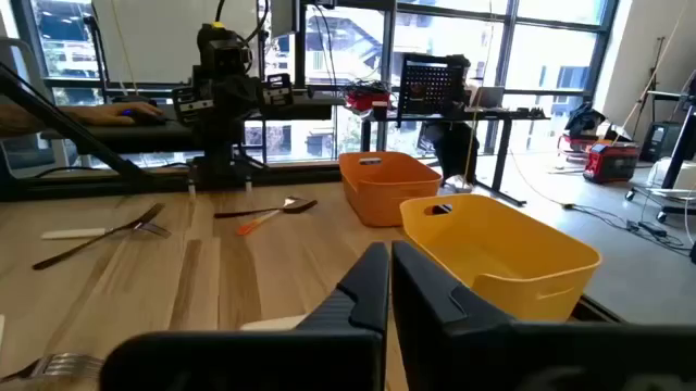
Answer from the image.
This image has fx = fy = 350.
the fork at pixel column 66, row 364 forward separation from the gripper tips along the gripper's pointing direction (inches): 5
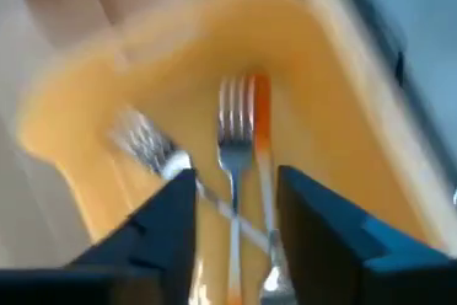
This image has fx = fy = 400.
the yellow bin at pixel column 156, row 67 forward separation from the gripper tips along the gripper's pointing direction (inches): 5
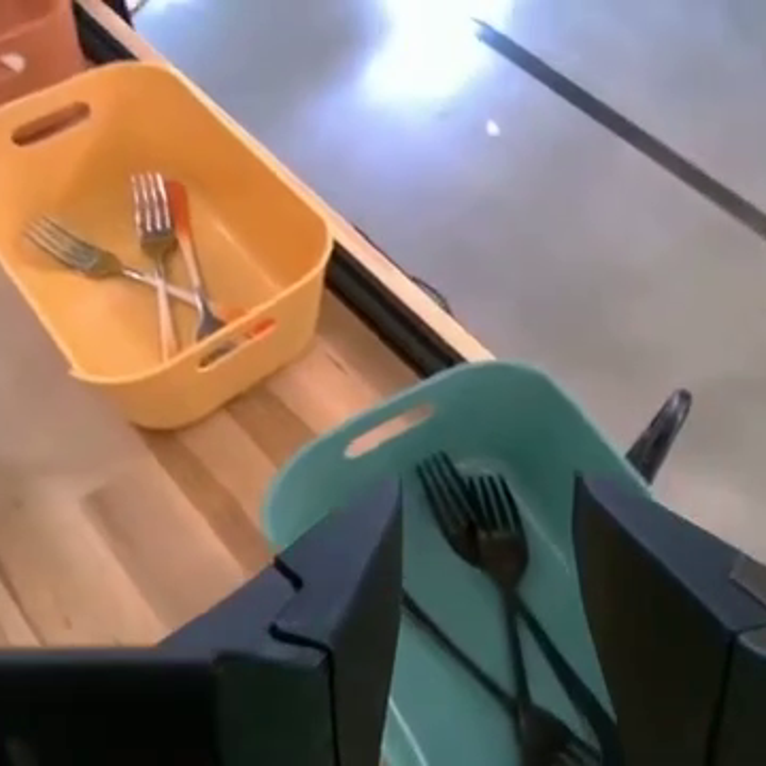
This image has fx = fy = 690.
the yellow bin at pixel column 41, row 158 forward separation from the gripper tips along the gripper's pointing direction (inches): 13
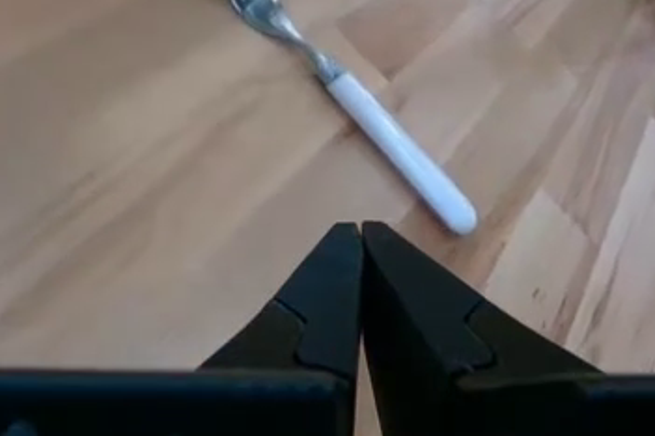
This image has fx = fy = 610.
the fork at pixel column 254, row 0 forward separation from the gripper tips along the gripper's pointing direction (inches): 7
